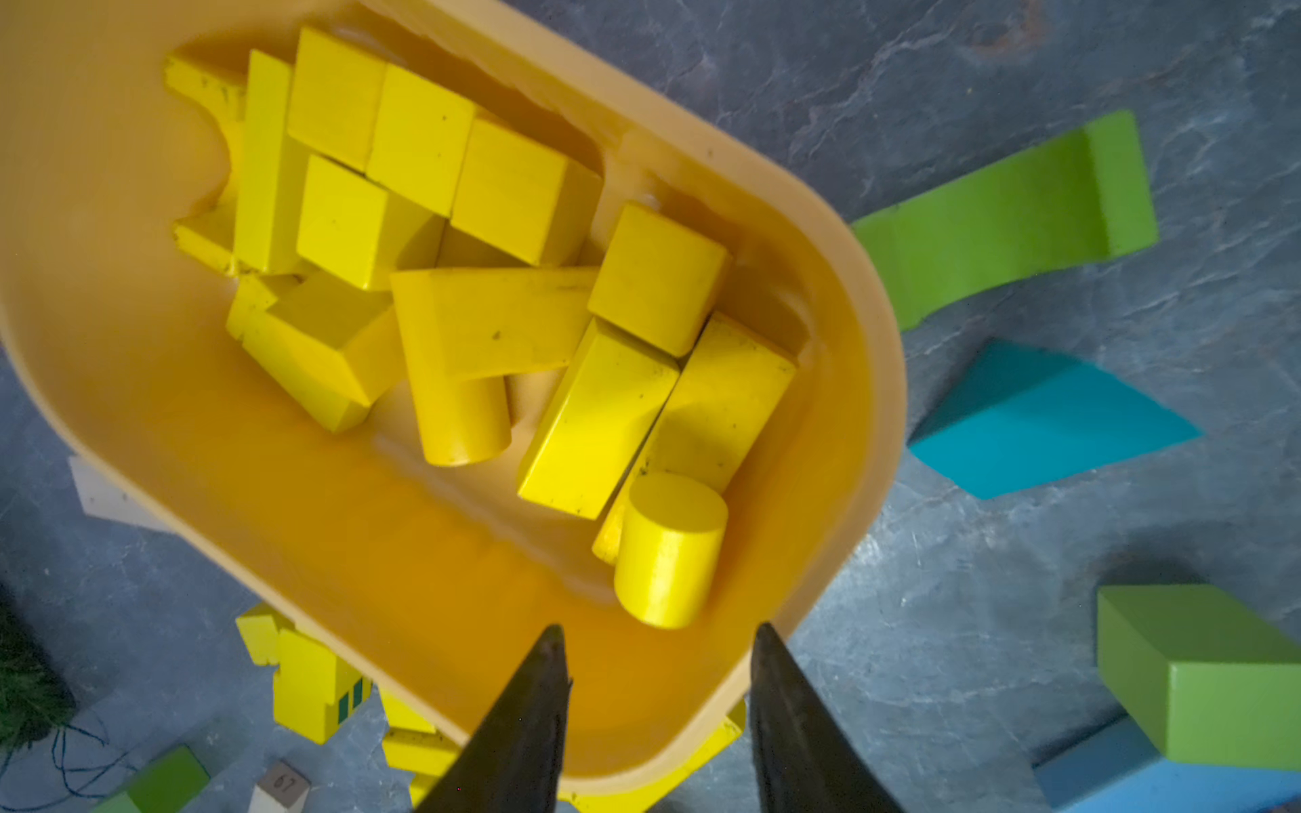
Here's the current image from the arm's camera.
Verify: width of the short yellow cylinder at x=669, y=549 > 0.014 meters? Yes.
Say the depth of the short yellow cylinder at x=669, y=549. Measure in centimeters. 12.4 centimeters.
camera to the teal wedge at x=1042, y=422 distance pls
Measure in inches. 4.5 inches.
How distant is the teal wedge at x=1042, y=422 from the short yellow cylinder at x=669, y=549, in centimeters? 9.9 centimeters.
